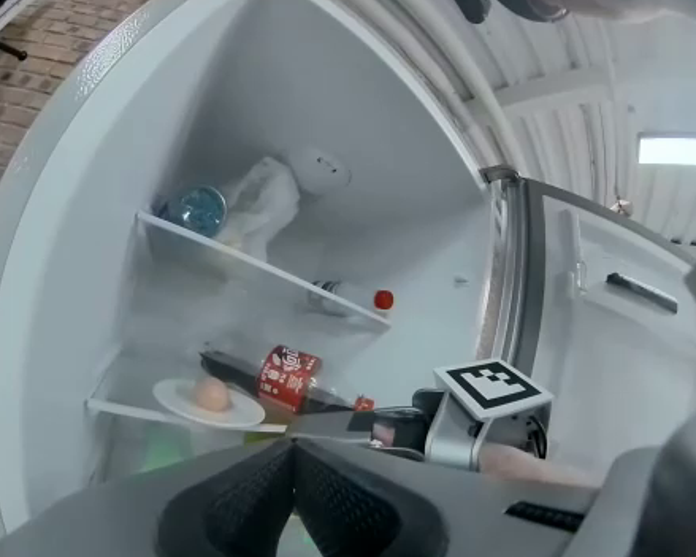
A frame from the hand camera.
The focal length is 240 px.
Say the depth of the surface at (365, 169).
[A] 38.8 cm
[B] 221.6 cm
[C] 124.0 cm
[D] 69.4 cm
[A] 38.8 cm
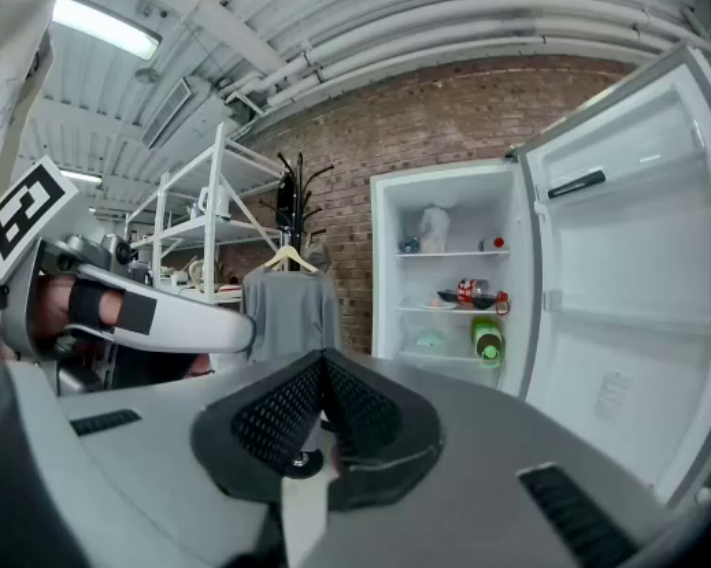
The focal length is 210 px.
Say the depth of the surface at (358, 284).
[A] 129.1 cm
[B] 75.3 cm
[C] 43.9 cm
[A] 129.1 cm
